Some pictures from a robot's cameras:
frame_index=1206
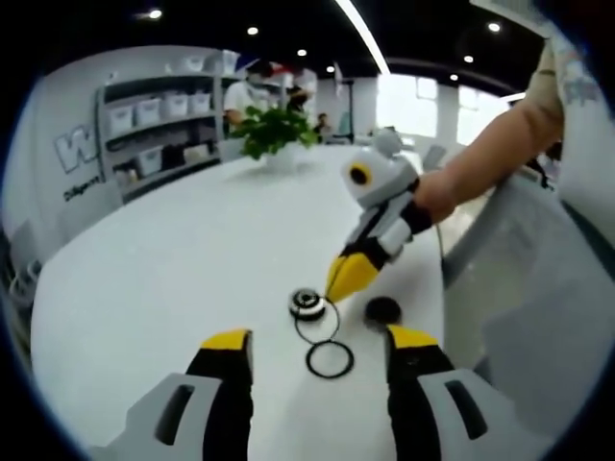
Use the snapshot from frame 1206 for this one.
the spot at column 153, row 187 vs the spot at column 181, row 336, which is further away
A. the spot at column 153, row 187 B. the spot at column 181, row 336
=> A. the spot at column 153, row 187
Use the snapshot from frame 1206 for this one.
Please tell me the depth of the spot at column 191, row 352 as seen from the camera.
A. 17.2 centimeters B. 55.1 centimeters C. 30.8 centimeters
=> A. 17.2 centimeters
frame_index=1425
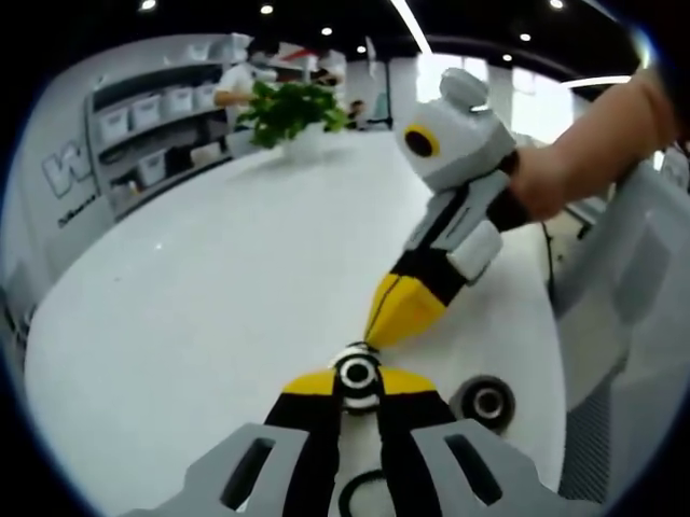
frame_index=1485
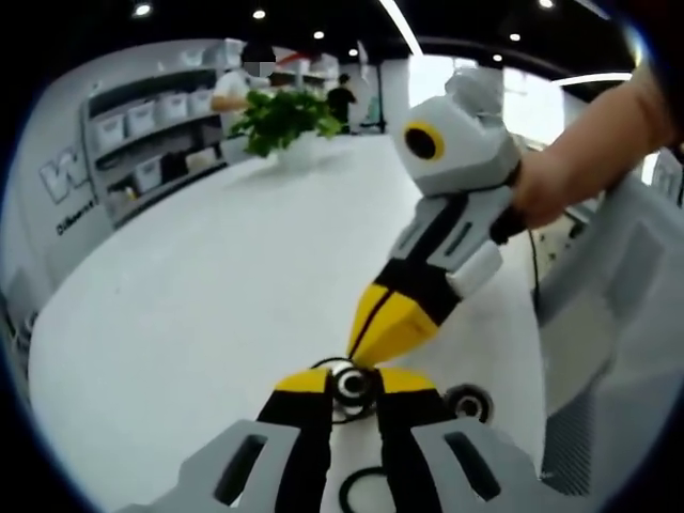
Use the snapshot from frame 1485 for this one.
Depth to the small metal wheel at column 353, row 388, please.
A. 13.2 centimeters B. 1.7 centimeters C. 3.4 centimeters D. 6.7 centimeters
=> A. 13.2 centimeters
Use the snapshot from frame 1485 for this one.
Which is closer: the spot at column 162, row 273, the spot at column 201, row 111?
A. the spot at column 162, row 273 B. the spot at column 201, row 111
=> A. the spot at column 162, row 273
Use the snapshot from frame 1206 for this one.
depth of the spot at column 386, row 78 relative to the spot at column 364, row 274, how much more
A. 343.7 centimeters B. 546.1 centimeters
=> A. 343.7 centimeters
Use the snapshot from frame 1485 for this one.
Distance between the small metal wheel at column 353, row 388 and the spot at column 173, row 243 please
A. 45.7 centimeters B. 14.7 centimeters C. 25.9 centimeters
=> A. 45.7 centimeters
